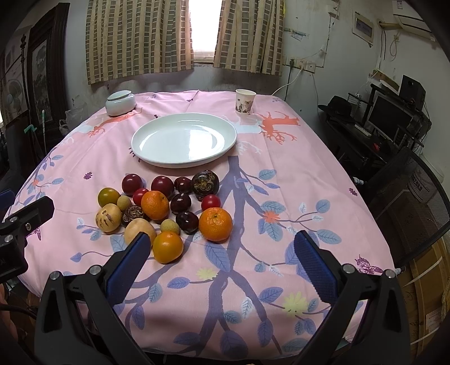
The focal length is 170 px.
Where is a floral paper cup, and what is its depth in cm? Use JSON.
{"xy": [245, 102], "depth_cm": 54.0}
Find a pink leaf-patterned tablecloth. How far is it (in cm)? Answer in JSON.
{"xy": [281, 196], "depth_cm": 29.7}
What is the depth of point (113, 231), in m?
0.221
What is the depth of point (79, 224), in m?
0.217
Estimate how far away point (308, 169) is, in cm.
35.5
